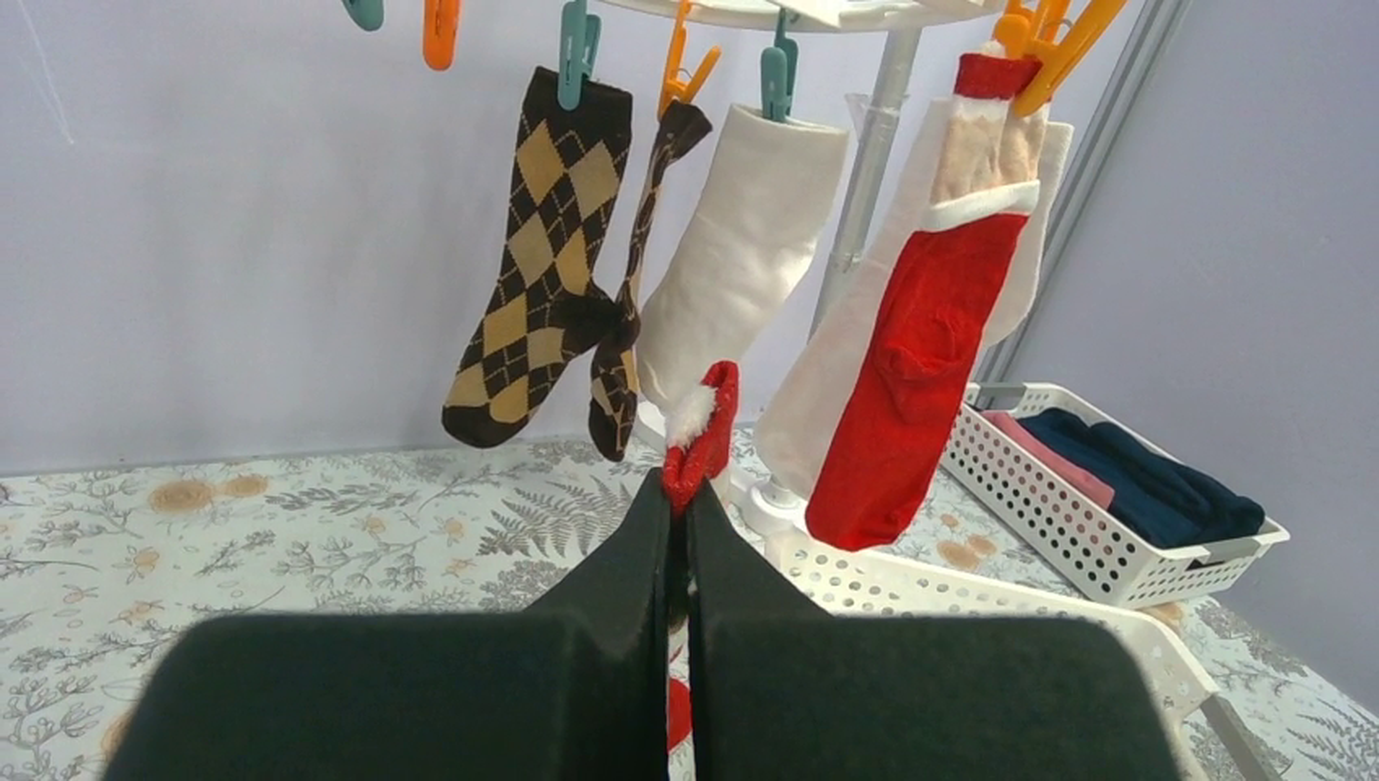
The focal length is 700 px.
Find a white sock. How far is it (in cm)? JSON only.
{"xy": [739, 264], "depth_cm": 47.9}
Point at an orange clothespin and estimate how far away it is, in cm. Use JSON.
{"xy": [677, 90], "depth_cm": 44.3}
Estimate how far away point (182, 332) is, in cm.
51.2
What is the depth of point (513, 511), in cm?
57.6
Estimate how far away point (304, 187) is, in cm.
50.1
